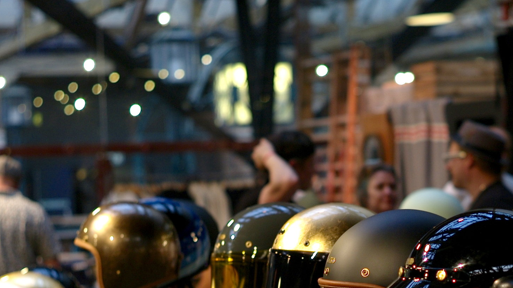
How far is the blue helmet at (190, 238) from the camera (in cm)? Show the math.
Opposite edges: (154, 196), (193, 276)
Physical span ~ 27.1 cm
Apparent span = sqrt((193 - 154)**2 + (276 - 196)**2) = 89 px
Focal length ~ 950 px
Depth = focal length * physical span / apparent span = 950 * 27.1 / 89 = 289.3 cm
